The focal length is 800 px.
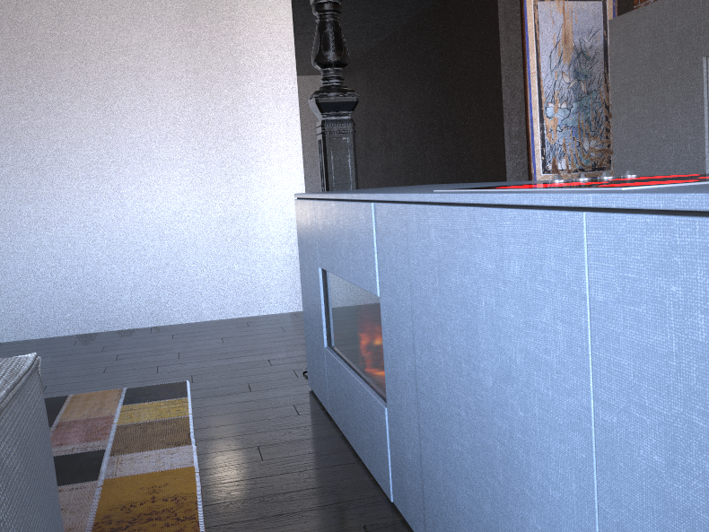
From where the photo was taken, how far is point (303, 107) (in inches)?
446

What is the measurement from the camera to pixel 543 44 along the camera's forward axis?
5.75 meters

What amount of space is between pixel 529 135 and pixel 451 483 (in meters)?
4.55

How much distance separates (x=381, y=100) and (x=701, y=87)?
519 centimetres

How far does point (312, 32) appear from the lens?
8115 mm

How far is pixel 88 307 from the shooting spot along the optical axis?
5.28 metres

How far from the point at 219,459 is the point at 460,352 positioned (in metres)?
1.40

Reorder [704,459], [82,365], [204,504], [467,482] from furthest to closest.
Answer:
[82,365] → [204,504] → [467,482] → [704,459]

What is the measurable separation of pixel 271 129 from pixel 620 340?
471cm

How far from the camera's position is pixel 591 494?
1.03 m

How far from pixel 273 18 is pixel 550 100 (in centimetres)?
209

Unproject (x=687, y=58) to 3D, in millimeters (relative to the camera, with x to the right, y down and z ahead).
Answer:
(1834, -1143, 4300)

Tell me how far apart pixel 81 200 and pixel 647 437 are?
484 centimetres

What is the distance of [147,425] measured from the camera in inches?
120

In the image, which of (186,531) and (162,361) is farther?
(162,361)

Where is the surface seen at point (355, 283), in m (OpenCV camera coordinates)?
(0.00, 0.05, 2.33)

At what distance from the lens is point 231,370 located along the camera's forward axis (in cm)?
390

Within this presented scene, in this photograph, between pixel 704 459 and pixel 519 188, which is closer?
pixel 704 459

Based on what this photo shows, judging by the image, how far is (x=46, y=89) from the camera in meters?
5.11

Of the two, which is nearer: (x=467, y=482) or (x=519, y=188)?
(x=519, y=188)

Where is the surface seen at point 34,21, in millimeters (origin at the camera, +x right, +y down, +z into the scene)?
(-2005, -1538, 5056)

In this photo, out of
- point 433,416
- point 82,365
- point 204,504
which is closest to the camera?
point 433,416

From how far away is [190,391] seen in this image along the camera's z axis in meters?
3.56
